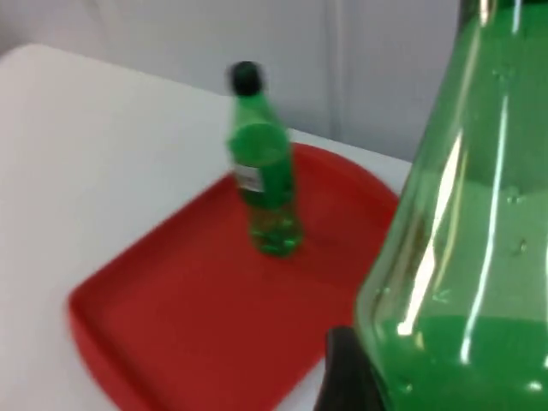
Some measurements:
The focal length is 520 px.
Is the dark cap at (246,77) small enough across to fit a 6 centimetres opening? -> yes
